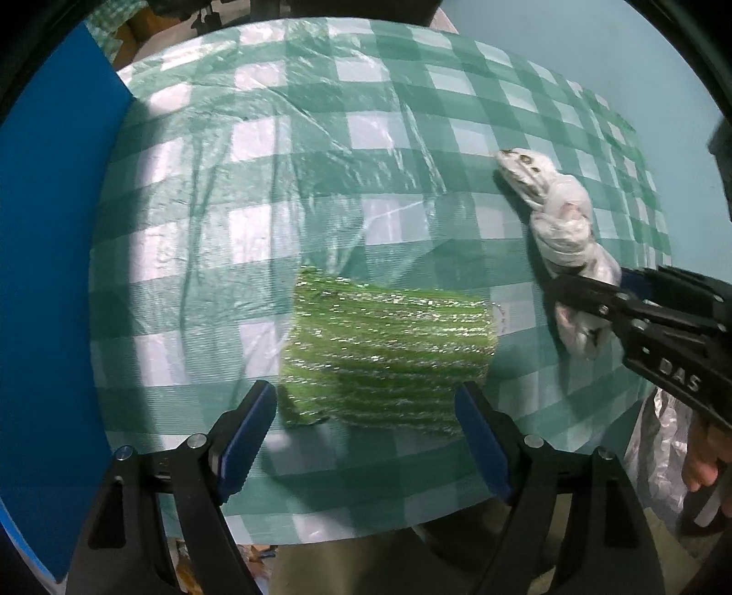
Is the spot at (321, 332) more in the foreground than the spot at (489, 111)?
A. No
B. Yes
B

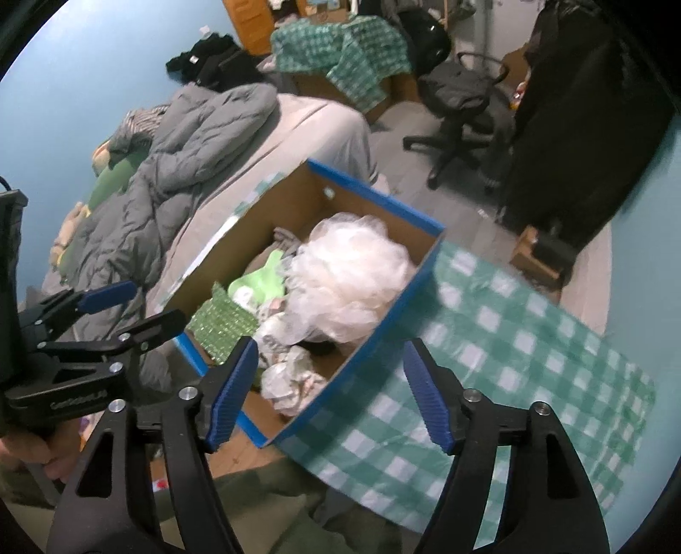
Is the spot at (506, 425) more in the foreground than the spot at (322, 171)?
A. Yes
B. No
A

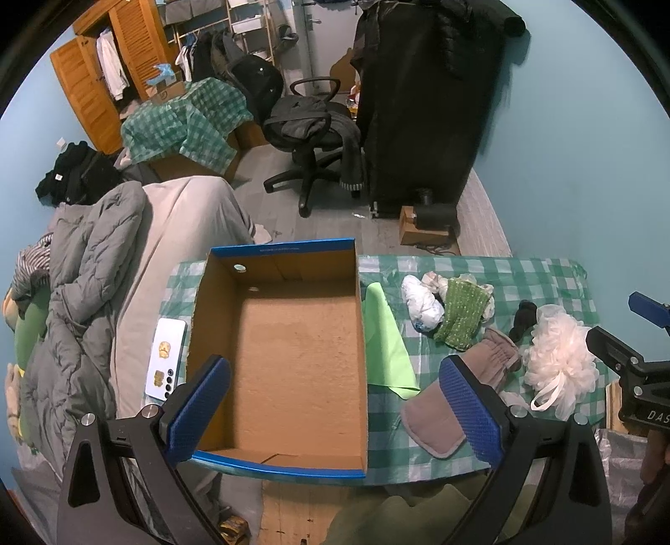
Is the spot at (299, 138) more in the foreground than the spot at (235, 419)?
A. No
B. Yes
A

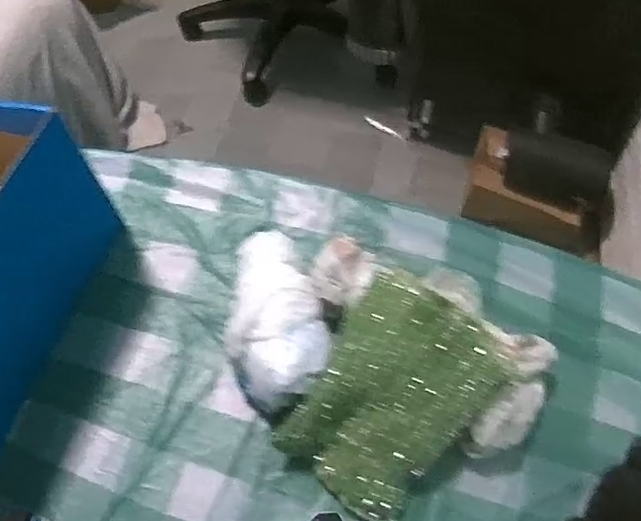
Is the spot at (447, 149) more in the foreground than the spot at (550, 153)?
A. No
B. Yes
A

